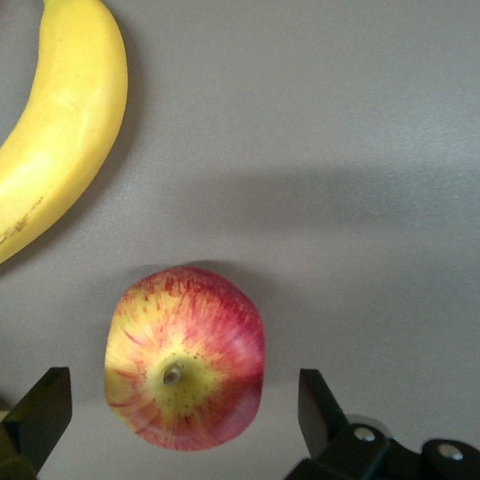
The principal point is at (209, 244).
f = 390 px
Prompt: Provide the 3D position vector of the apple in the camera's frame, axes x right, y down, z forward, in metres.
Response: (-0.009, 0.042, 0.143)

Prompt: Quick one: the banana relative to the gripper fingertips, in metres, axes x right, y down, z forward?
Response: (-0.069, -0.093, -0.006)

